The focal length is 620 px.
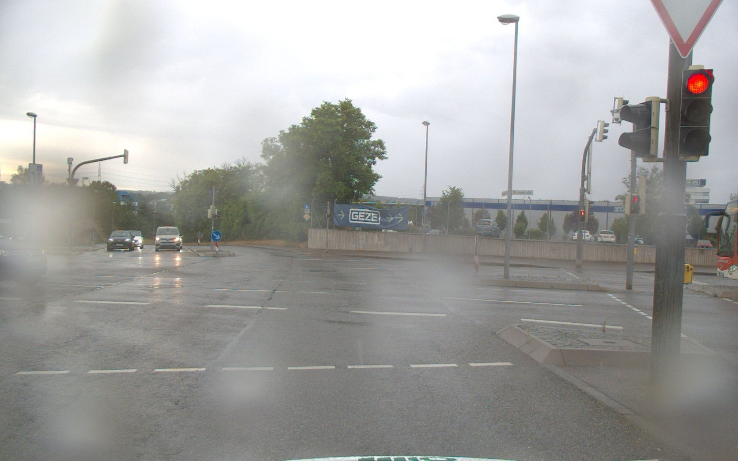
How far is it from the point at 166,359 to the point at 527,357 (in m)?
4.34

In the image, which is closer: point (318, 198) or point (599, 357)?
point (599, 357)

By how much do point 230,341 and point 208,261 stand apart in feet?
74.4

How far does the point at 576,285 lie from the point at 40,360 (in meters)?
14.7

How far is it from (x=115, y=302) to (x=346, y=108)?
3705 cm

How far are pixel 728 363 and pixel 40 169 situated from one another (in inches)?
1562

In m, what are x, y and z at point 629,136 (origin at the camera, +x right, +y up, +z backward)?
(2.63, 0.90, -6.43)

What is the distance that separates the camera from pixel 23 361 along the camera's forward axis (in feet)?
23.1

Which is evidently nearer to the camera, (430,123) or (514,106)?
(514,106)

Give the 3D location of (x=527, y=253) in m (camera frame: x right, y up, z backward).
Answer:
(8.62, -1.46, -35.21)

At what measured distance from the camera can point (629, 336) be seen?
8.65 metres

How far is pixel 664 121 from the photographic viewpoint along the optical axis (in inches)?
261

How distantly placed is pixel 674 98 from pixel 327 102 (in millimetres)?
44122

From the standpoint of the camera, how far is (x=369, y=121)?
5019 cm

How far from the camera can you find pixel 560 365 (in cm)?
723

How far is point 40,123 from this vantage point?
124 ft

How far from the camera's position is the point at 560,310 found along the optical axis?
1239cm

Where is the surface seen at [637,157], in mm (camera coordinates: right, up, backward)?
(2753, 690, -6508)

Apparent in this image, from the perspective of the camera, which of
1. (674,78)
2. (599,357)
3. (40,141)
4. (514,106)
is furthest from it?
(40,141)

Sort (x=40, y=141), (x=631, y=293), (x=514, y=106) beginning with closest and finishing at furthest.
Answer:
(x=631, y=293)
(x=514, y=106)
(x=40, y=141)

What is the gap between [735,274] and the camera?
20.4 m

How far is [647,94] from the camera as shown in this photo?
6440 mm
